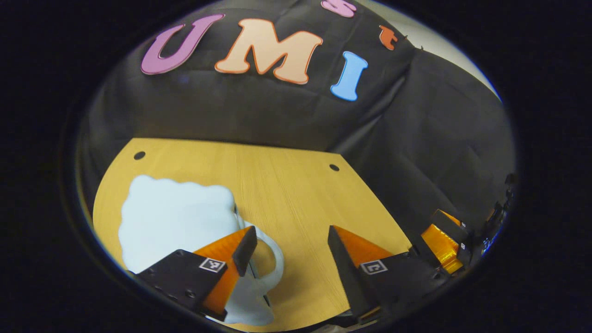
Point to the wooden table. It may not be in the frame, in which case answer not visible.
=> 296,185
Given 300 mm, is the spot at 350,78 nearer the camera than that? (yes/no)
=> no
